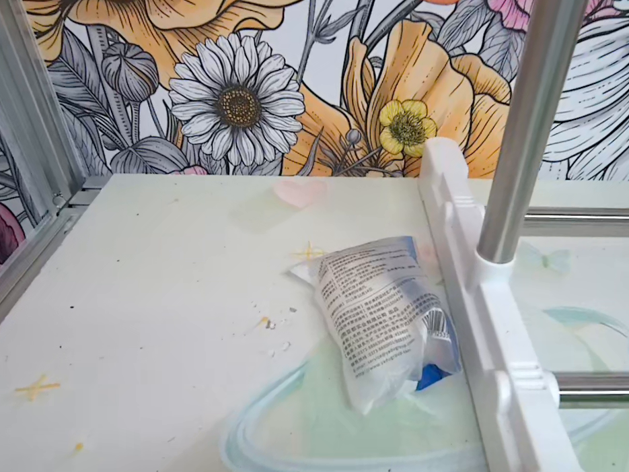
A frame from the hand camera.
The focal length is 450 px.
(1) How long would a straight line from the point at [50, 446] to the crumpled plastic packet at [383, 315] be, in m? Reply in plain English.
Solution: The direct distance between the point at [50, 446] and the crumpled plastic packet at [383, 315] works out to 0.195 metres.
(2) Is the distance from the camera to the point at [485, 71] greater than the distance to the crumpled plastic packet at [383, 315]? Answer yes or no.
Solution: Yes.
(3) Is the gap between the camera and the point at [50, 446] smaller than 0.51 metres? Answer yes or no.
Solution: Yes.
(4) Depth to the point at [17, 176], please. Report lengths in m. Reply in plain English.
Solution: The point at [17, 176] lies at roughly 0.460 metres from the camera.
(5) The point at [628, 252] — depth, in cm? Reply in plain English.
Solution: In camera coordinates, the point at [628, 252] has a depth of 36.4 centimetres.
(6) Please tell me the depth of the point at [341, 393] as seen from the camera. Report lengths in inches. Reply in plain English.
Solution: From where the picture was taken, the point at [341, 393] is about 10.6 inches away.
